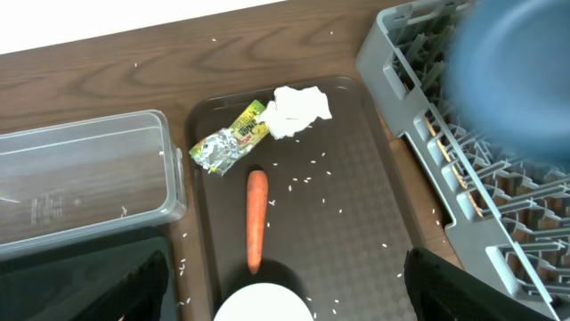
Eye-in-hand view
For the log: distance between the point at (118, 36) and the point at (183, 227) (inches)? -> 14.3 inches or so.
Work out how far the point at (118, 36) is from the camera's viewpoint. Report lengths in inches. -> The point at (118, 36) sits about 19.9 inches away.
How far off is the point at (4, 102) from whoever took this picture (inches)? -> I'd estimate 17.8 inches.
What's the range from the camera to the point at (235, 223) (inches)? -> Its depth is about 16.0 inches.
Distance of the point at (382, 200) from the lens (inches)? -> It's 16.9 inches away.
